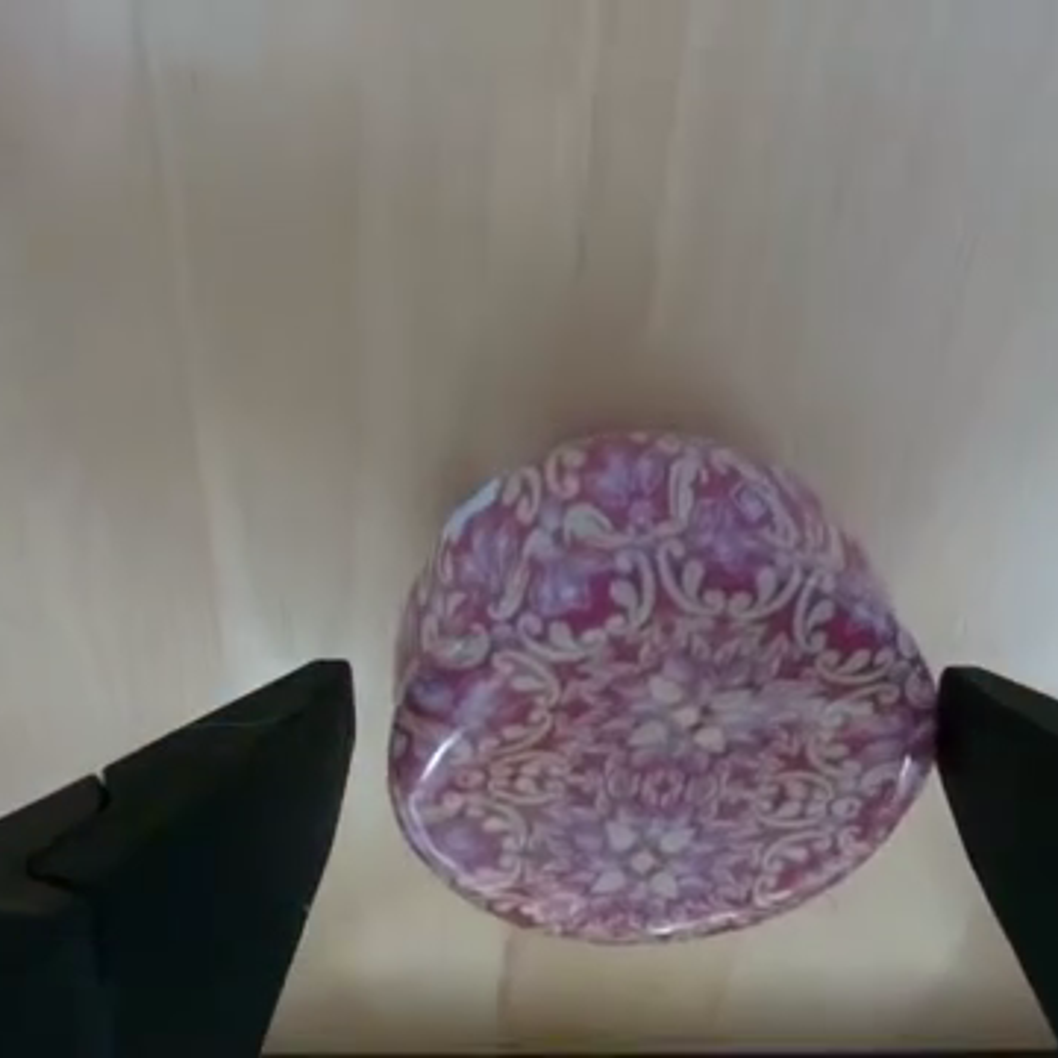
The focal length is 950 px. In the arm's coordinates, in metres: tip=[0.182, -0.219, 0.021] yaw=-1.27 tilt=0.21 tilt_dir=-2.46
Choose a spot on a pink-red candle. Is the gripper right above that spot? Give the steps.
Pink-red candle: at (659, 692)
Where the gripper would land: (640, 704)
Gap right in the picture ≈ -0.001 m
Gap up in the picture ≈ 0.013 m
Picture right, in the arm's axes = (cos(yaw), sin(yaw)) = (cos(-1.27), sin(-1.27)) = (0.296, -0.955)
Picture up, in the arm's axes = (-sin(yaw), cos(yaw)) = (0.955, 0.296)
Move = gap right × picture right + gap up × picture up = -0.001 × (0.296, -0.955) + 0.013 × (0.955, 0.296) = (0.012, 0.005) m
New position = tip + move = (0.182, -0.219) + (0.012, 0.005) = (0.194, -0.214) m
Distance to move = √(0.012² + 0.005²) = 0.013 m
Lined up (within 0.02 m)? 0.013 < 0.02, so yes
